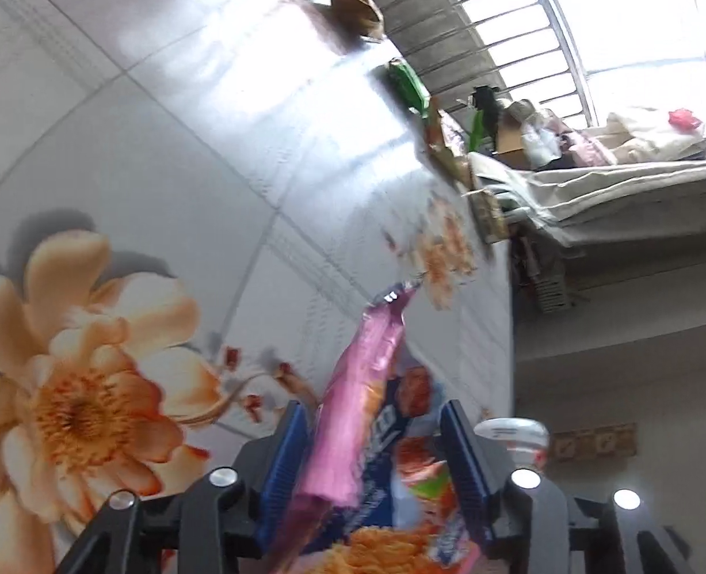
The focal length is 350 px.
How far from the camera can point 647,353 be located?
1.077 metres

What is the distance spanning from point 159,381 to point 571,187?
4.157ft

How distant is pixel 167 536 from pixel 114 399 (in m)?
0.045

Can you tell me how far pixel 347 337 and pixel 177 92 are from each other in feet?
0.480

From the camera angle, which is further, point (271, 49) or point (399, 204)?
point (399, 204)

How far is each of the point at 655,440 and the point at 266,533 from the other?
197.3 cm

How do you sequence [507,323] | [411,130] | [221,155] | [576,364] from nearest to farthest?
[221,155]
[411,130]
[507,323]
[576,364]

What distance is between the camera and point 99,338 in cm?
8.5

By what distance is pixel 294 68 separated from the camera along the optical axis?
0.203 meters

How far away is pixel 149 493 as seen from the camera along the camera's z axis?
0.081m

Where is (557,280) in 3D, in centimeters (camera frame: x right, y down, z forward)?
(73.3, -4.1, 112.1)

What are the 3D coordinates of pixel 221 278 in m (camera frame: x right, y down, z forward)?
(-0.050, -0.004, 0.127)

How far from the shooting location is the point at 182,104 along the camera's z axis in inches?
5.00

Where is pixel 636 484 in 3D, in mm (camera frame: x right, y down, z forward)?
(1381, 914, 1091)

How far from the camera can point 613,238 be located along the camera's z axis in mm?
912

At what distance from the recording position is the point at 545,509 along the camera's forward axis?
5.7 cm

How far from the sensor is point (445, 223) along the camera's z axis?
34.9 centimetres

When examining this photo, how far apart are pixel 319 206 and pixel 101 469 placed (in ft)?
0.520

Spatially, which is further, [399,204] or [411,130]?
[411,130]

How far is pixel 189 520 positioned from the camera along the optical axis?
0.057m

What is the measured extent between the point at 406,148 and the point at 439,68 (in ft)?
6.023

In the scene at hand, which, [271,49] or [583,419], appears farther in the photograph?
[583,419]

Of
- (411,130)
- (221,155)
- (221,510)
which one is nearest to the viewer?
(221,510)
